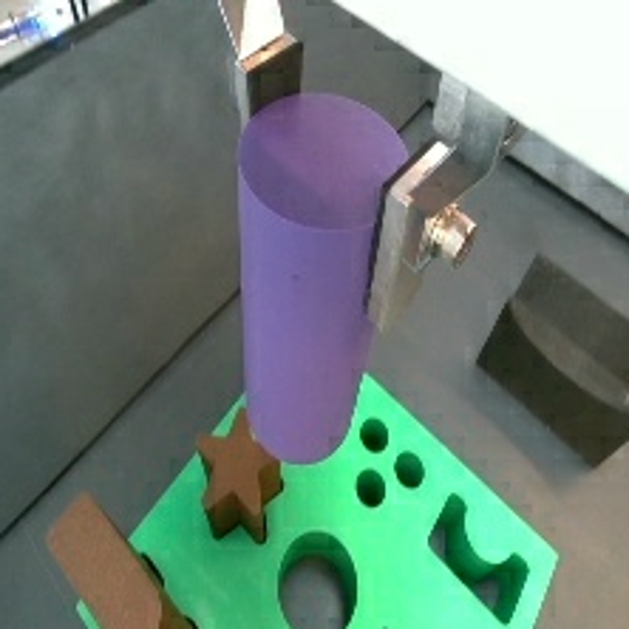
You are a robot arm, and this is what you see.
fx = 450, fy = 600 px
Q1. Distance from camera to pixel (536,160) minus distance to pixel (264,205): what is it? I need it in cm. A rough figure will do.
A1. 42

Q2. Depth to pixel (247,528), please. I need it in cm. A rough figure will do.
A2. 29

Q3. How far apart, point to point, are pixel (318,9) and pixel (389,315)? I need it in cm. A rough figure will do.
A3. 44

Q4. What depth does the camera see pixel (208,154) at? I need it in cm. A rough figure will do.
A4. 42

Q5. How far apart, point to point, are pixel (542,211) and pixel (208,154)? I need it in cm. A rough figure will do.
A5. 39

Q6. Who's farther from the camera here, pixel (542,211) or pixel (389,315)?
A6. pixel (542,211)

